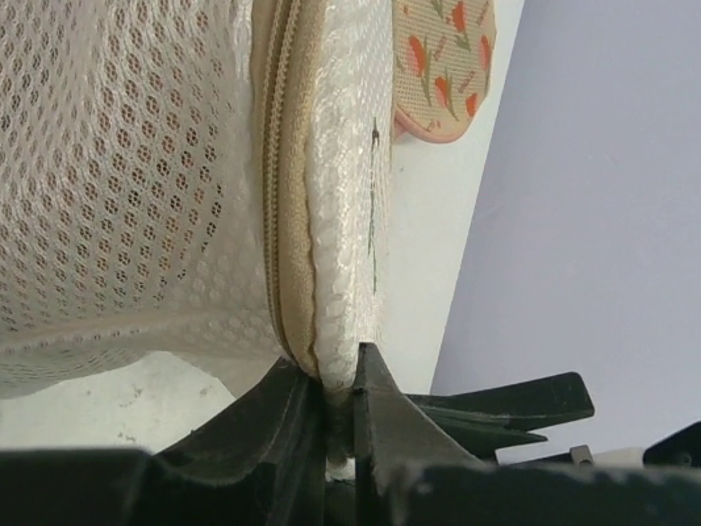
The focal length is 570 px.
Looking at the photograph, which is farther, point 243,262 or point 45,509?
point 243,262

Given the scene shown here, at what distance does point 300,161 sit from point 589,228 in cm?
67.4

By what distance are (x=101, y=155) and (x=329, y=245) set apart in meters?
0.062

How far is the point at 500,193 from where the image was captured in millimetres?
761

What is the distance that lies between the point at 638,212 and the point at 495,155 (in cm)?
19.4

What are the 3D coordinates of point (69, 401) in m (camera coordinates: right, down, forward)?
(-0.144, 0.071, 0.288)

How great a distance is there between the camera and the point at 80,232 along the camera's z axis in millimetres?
140

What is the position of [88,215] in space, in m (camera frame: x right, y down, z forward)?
(-0.063, -0.011, 0.139)

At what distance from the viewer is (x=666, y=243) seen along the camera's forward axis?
2.173 feet

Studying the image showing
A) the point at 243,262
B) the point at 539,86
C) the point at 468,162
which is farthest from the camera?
the point at 539,86

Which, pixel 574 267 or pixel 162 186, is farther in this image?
pixel 574 267

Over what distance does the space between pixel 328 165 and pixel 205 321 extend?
6.1 centimetres

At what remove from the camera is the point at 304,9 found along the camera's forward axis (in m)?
0.104

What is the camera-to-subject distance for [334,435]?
12.2cm

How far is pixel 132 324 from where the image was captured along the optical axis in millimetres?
155

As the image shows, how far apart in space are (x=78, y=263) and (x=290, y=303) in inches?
2.64

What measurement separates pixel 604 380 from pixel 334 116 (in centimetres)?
68.6

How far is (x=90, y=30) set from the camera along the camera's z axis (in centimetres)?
12.9

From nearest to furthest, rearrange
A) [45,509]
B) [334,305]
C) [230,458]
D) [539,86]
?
[45,509]
[230,458]
[334,305]
[539,86]

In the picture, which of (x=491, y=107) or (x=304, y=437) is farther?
(x=491, y=107)

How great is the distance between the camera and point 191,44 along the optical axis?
0.118 meters

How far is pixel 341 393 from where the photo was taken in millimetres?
117

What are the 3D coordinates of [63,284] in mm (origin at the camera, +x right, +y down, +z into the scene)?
(-74, 6, 148)
